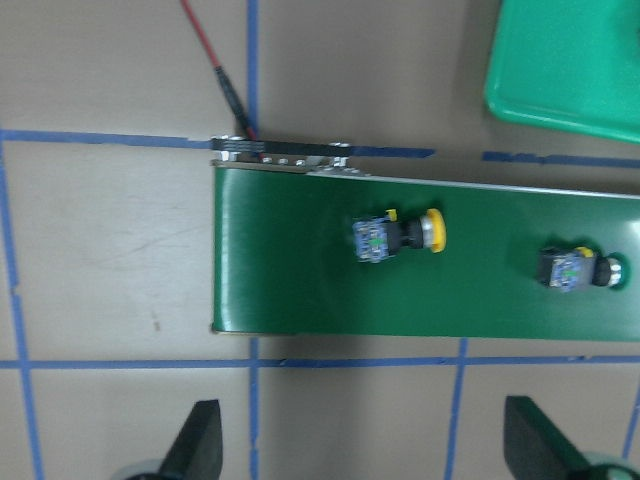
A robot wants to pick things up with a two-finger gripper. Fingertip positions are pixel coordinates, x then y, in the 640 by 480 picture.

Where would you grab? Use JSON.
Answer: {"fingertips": [[350, 249], [445, 224]]}

